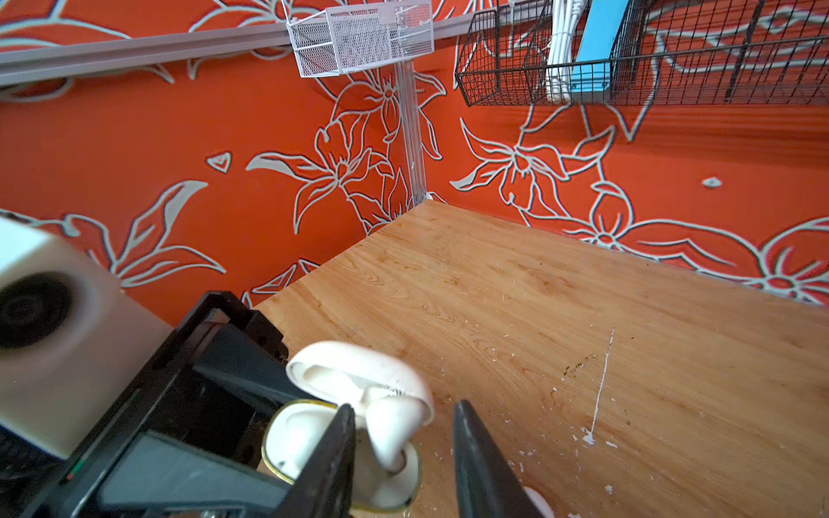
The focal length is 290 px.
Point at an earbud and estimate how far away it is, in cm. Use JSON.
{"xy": [395, 414], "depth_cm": 8.8}
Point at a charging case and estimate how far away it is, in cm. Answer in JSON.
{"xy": [338, 371], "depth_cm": 10.1}
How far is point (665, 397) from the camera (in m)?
0.341
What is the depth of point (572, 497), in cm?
28.2
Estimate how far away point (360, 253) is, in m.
0.698
